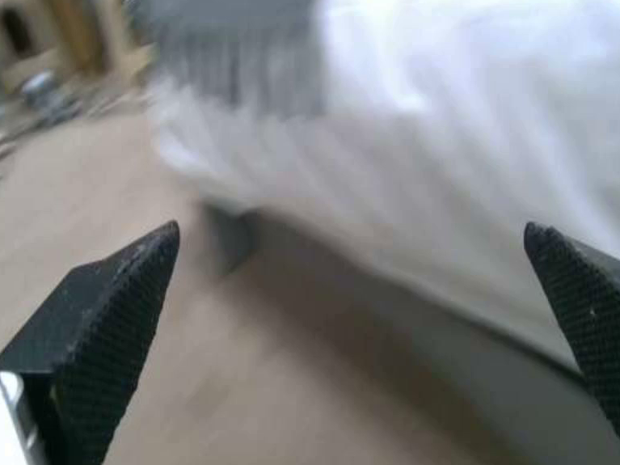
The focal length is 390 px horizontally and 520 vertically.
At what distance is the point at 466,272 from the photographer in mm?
381

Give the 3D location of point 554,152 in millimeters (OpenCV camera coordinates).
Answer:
(183, -45, 288)

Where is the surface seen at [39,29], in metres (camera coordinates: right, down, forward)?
(-1.432, -0.807, 2.110)

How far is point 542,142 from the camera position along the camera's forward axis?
0.293m

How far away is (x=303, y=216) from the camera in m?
0.535

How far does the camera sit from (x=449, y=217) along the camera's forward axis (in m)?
0.367

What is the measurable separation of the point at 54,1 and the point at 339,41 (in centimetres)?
229.7

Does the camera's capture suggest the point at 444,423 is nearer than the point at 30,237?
Yes

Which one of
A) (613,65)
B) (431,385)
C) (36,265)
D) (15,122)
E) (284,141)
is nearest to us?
(613,65)

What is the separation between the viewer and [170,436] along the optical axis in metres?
0.745

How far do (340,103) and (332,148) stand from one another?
4.5 cm

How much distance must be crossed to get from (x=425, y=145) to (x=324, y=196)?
159mm

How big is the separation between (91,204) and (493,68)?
1406 millimetres

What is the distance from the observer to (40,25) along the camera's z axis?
2.105 meters

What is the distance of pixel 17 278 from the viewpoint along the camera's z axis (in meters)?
1.169

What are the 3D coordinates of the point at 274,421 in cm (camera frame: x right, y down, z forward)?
(-6.3, 26.0, 73.0)

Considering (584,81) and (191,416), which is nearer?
(584,81)

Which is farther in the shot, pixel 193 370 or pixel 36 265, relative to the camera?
pixel 36 265

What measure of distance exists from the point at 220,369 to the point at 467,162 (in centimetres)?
63.7

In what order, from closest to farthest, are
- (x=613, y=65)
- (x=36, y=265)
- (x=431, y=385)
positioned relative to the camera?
(x=613, y=65), (x=431, y=385), (x=36, y=265)

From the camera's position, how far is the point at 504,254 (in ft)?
1.118

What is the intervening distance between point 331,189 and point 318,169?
0.024 m

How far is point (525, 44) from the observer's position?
287 mm
